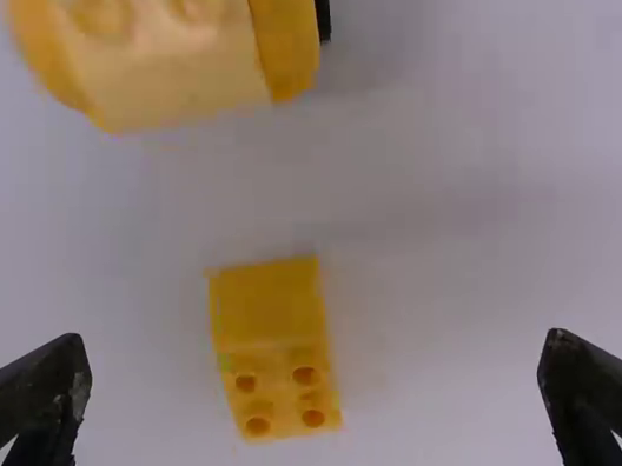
How far are the gripper fingertips from the yellow block? 2.8 centimeters away.
